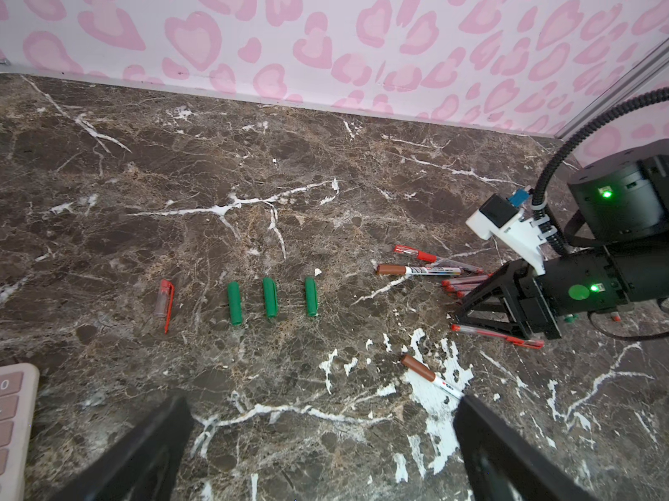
Prompt: Distance to the spot at pixel 141,65 exceeds distance to the spot at pixel 557,247 by how much?
Response: around 87 mm

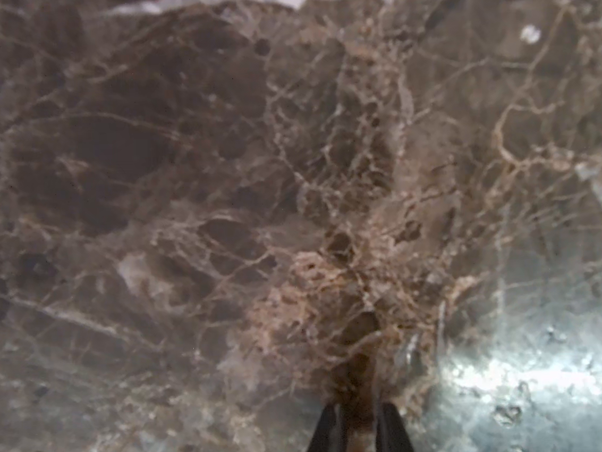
Prompt: Distance to the spot at pixel 121,321 exceeds distance to the spot at pixel 312,113 by how much?
Response: around 28 mm

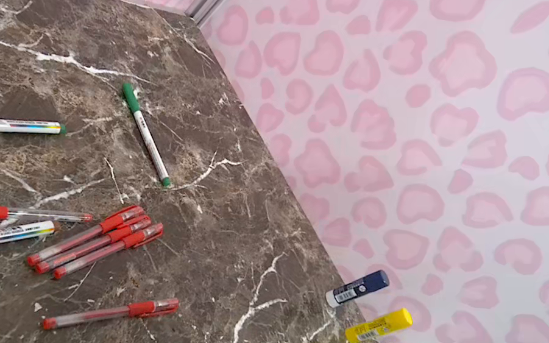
Prompt: Distance to the spot at pixel 350,117 exceeds distance to the spot at pixel 178,304 by how much?
Response: around 399 mm

